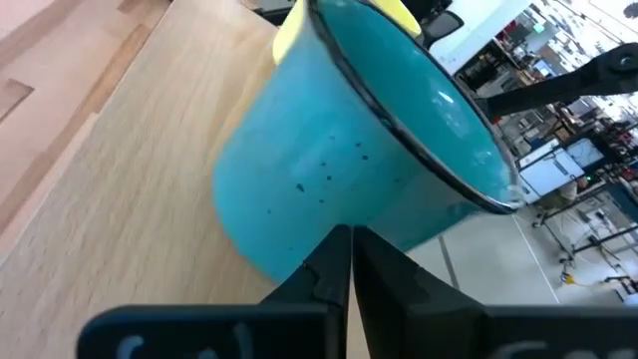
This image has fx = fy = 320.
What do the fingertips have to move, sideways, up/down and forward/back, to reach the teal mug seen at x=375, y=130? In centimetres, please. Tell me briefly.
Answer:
That's 0.6 centimetres to the right, 3.7 centimetres up and 0.2 centimetres back.
